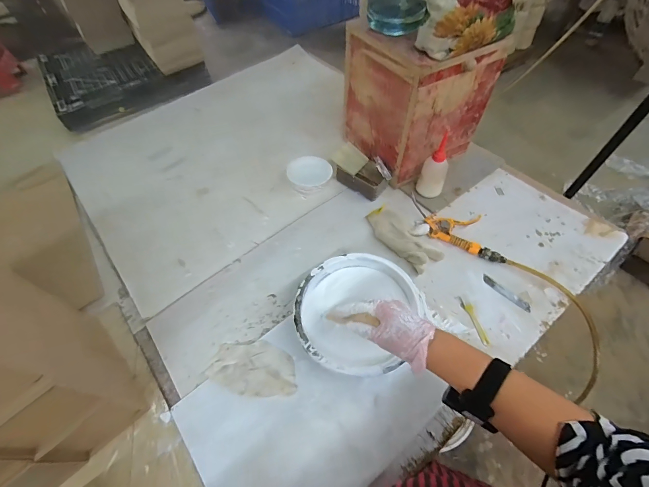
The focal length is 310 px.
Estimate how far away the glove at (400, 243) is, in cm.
72.2
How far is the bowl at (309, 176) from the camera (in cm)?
82.1
